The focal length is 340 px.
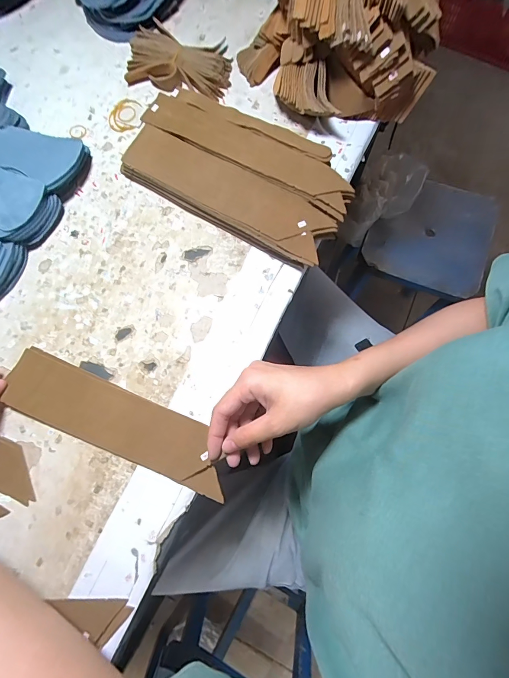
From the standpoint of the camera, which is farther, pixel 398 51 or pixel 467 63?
pixel 467 63

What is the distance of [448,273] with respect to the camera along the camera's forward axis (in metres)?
0.734

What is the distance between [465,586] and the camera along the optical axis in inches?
5.89

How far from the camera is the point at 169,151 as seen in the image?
37.1 cm

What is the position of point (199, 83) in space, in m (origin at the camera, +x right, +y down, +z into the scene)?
(-0.066, -0.309, 0.414)

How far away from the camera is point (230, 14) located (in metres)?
0.444

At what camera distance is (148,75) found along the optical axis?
0.426 m

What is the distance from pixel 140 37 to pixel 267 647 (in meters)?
1.420

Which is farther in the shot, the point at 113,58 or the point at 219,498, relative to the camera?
the point at 113,58

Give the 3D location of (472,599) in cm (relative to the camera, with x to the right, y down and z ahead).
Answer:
(9.2, 11.0, 14.5)

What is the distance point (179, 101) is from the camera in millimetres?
382

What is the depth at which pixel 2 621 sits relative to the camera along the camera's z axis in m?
0.222

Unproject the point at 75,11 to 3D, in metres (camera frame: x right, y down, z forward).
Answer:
(-0.243, -0.445, 0.466)

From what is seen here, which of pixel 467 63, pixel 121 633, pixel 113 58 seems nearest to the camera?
pixel 121 633

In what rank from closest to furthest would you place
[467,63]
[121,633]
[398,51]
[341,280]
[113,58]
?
[121,633], [398,51], [113,58], [341,280], [467,63]

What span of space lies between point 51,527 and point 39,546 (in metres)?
0.018

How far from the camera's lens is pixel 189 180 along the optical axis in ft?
1.189

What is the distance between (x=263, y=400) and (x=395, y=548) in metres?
0.138

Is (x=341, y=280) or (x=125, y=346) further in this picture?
(x=341, y=280)

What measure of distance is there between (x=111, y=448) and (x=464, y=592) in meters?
0.277

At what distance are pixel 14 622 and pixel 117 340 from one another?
0.735 ft

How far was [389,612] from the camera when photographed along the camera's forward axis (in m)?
0.159

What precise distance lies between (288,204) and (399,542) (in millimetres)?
303
